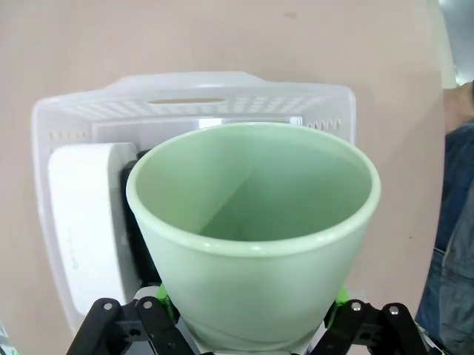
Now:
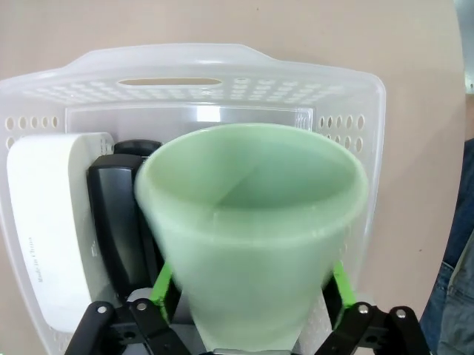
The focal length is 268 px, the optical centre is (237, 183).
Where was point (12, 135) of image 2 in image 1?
[52, 145]
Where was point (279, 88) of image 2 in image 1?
[272, 102]
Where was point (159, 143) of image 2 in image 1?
hidden
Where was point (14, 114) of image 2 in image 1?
[53, 127]
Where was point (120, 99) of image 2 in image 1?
[142, 115]
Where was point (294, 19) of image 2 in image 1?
[284, 42]
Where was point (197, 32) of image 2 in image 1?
[203, 57]
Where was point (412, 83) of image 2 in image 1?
[390, 89]
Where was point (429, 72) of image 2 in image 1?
[406, 78]
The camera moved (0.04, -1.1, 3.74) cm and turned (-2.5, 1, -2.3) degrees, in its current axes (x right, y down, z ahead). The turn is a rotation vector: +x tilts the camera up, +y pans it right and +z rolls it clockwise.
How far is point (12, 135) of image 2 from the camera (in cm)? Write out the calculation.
In image 1: (52, 145)
Lens distortion: too large to triangulate
Depth ≈ 11.9 cm
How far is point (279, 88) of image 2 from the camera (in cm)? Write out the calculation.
In image 1: (272, 102)
Lens distortion: too large to triangulate
Depth ≈ 13.8 cm
